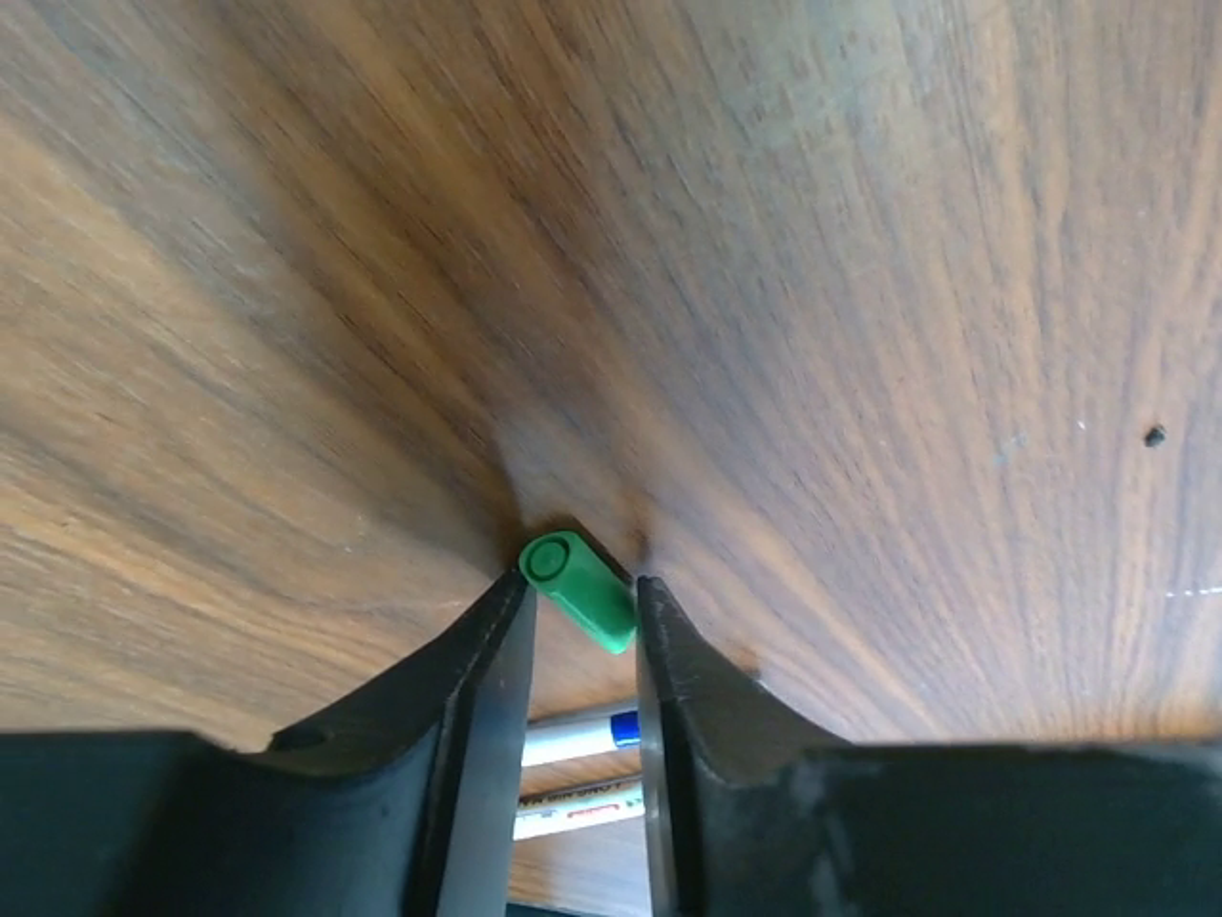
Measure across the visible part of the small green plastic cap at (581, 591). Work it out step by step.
Actual size ≈ 1.2 cm
Edges: (564, 610), (608, 565)
Size in pixels = sqrt((608 - 564)^2 + (610 - 565)^2) = 63 px
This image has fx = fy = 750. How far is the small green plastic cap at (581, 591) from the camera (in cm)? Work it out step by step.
Distance = focal length * actual size / size in pixels = 750 * 1.2 / 63 = 14.3 cm
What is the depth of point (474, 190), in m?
0.082
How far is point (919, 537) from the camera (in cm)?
15.4
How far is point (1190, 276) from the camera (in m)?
0.106
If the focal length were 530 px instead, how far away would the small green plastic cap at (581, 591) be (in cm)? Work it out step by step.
Distance = focal length * actual size / size in pixels = 530 * 1.2 / 63 = 10.1 cm
